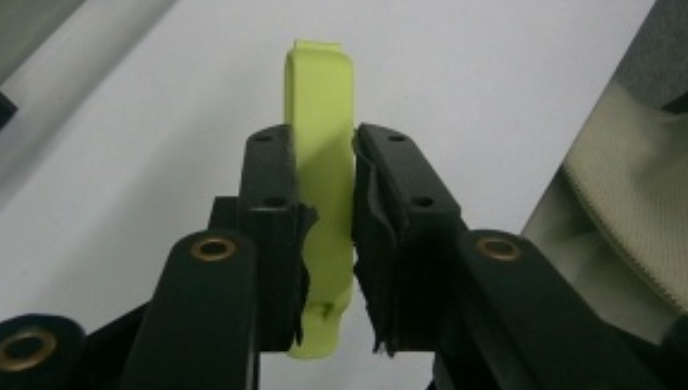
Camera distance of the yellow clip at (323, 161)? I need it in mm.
The depth is 98 millimeters.

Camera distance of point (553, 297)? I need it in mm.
The depth is 69 millimeters.

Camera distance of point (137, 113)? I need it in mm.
The depth is 161 millimeters.

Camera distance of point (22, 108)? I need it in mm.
The depth is 150 millimeters.

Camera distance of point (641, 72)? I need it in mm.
The depth is 1299 millimeters.

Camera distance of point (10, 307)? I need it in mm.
The depth is 142 millimeters.

